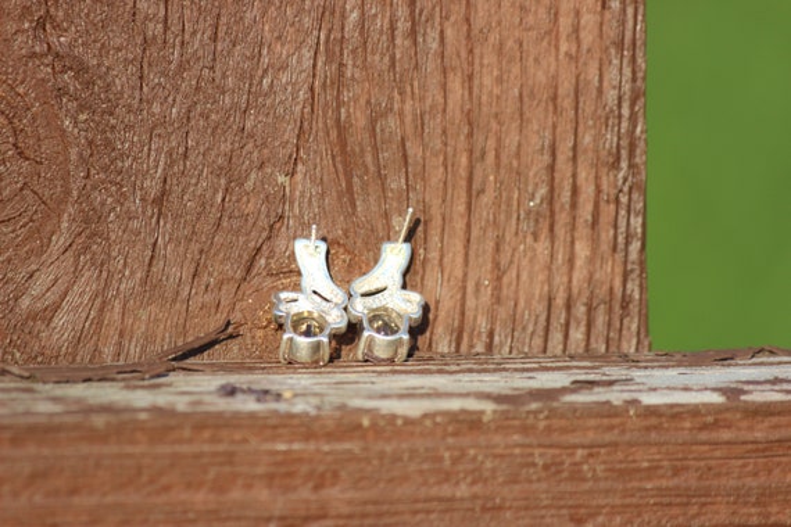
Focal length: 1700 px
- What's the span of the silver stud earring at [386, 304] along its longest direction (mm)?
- about 20 millimeters
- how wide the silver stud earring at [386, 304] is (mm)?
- about 9 millimeters
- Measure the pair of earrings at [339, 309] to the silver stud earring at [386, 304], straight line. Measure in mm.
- about 7 millimeters
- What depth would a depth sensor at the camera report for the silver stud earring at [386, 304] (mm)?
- about 220 millimeters
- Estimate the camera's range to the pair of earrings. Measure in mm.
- about 218 millimeters
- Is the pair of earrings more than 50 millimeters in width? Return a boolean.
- false
